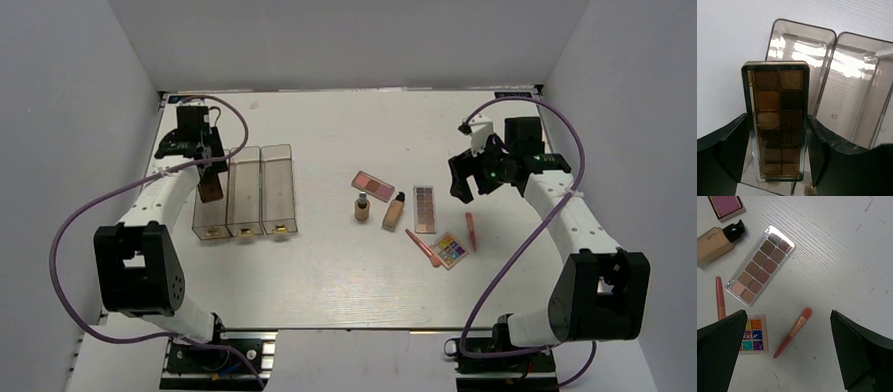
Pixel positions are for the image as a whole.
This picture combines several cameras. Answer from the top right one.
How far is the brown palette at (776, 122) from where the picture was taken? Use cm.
14.2 cm
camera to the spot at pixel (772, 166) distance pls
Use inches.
6.5 in
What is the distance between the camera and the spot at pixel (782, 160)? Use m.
0.162 m
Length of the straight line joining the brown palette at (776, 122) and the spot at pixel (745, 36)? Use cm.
17.9 cm
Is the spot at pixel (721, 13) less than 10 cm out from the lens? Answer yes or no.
no
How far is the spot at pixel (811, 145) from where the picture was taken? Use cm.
12.1 cm
